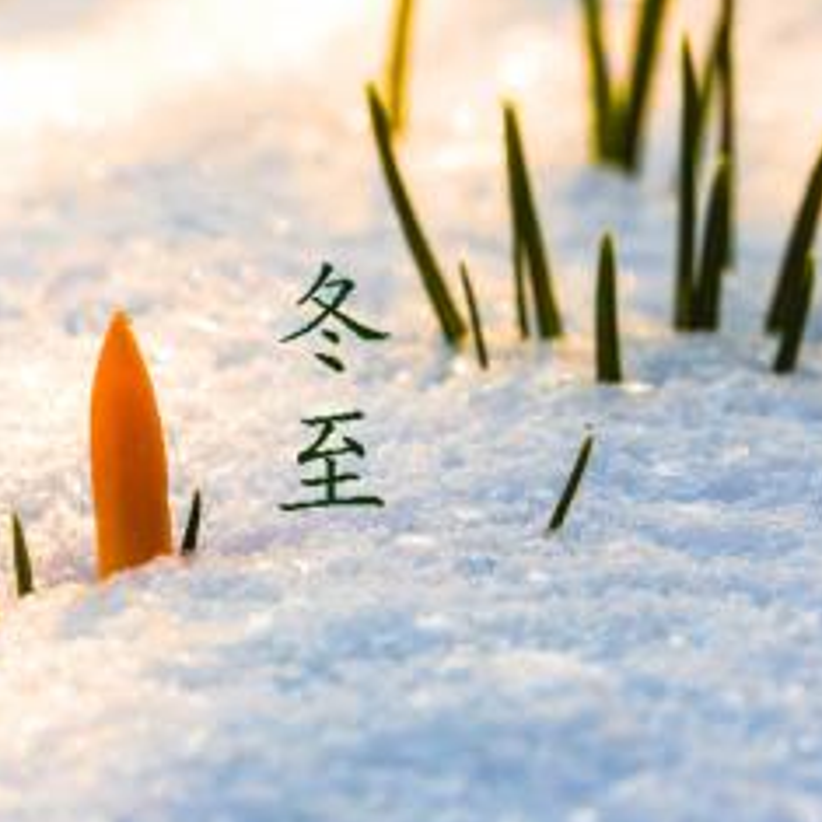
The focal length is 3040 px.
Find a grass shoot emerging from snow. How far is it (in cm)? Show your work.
Position in the image: (414, 225)
Endpoints: (365, 89), (456, 348)
Size in pixels = √((456 − 365)² + (348 − 89)²) = 275 px
True size ≈ 5.3 cm
Distance = focal length × true size / size in pixels = 3040 × 5.3 / 275 = 58.6 cm
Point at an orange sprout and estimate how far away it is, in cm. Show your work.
Position in the image: (127, 456)
Endpoints: (117, 313), (134, 564)
Size in pixels = √((134 − 117)² + (564 − 313)²) = 252 px
True size ≈ 4.0 cm
Distance = focal length × true size / size in pixels = 3040 × 4.0 / 252 = 48.3 cm
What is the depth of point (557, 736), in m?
0.446
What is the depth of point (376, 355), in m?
0.602
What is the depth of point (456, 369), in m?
0.593
